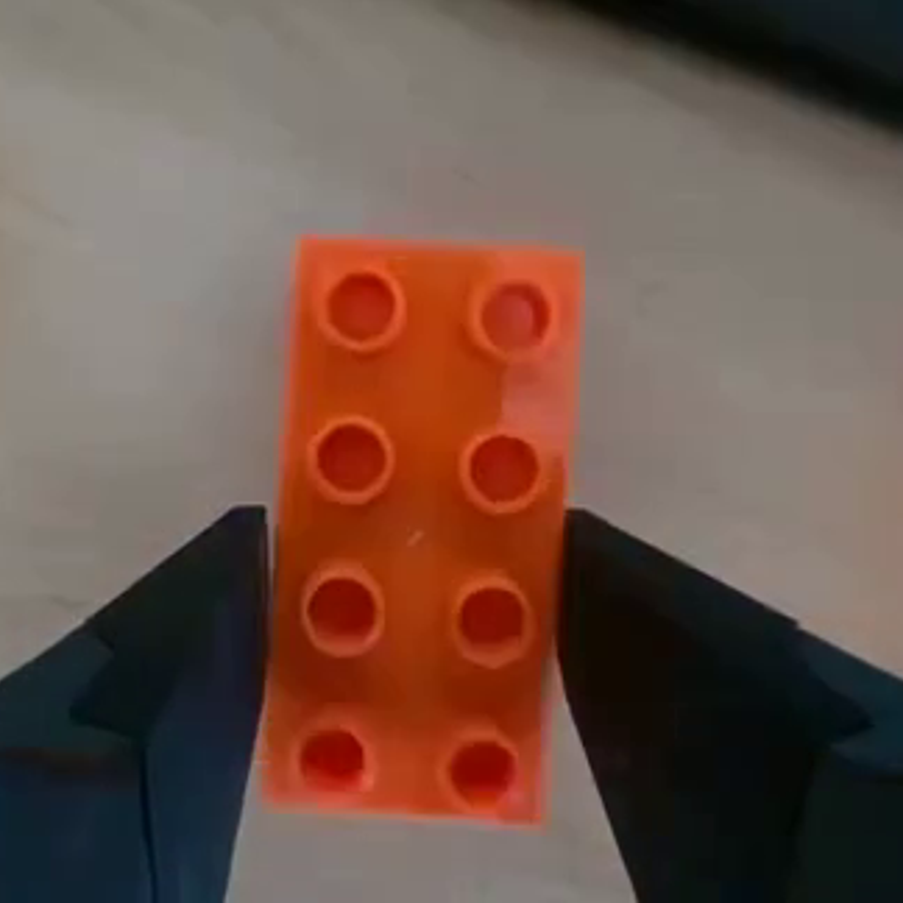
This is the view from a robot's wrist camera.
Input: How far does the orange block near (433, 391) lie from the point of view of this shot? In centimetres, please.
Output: Looking through the camera, the orange block near (433, 391) is about 9.6 centimetres away.
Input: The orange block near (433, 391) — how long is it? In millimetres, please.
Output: At its longest, the orange block near (433, 391) measures roughly 59 millimetres.
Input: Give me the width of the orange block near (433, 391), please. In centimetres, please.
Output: The orange block near (433, 391) has a width of 3.0 centimetres.
